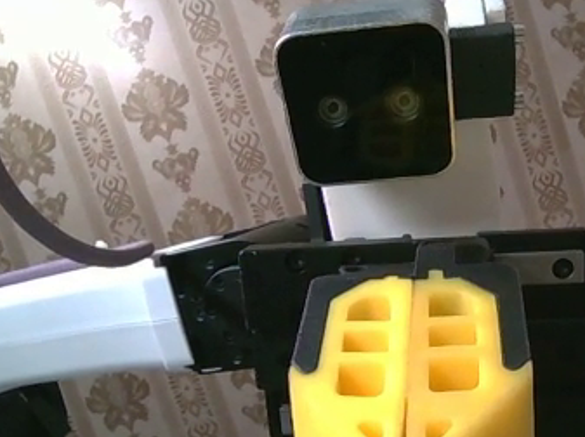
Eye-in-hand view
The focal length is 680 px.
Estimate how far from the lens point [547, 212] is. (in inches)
27 in
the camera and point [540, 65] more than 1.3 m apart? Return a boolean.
False
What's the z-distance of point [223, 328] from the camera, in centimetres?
29 cm
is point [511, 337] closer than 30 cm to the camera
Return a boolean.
True
